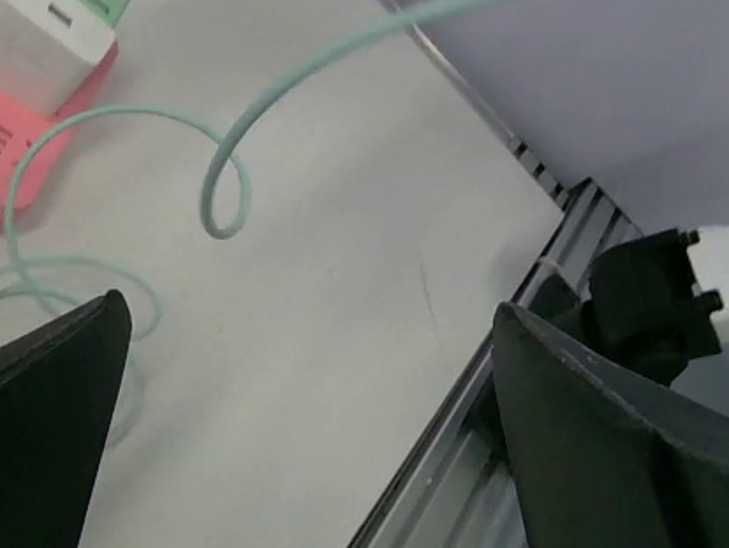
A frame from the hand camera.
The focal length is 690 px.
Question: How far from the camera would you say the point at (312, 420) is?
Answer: Roughly 41.4 cm from the viewpoint.

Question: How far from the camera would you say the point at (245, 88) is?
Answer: Roughly 50.9 cm from the viewpoint.

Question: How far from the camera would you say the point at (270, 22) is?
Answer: Roughly 56.3 cm from the viewpoint.

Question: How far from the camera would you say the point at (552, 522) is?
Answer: Roughly 11.1 cm from the viewpoint.

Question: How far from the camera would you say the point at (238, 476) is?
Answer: Roughly 37.0 cm from the viewpoint.

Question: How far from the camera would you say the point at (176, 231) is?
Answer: Roughly 41.6 cm from the viewpoint.

